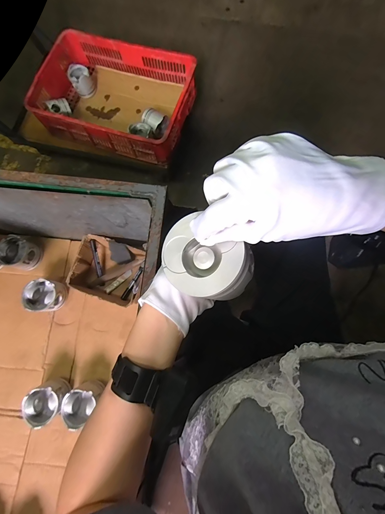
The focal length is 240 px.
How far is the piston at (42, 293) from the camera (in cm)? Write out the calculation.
Edges: (21, 294), (67, 294)
Real size ≈ 13.9 cm
Apparent size = 67 - 21 = 46 px
Depth = focal length × real size / apparent size = 240 × 13.9 / 46 = 72.5 cm
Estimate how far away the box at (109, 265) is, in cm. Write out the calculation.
Edges: (76, 255), (143, 280)
Real size ≈ 22.1 cm
Apparent size = √((143 - 76)² + (280 - 255)²) = 72 px
Depth = focal length × real size / apparent size = 240 × 22.1 / 72 = 73.7 cm
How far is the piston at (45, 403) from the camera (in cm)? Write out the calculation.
Edges: (25, 421), (66, 380)
Real size ≈ 16.2 cm
Apparent size = √((66 - 25)² + (421 - 380)²) = 58 px
Depth = focal length × real size / apparent size = 240 × 16.2 / 58 = 67.0 cm
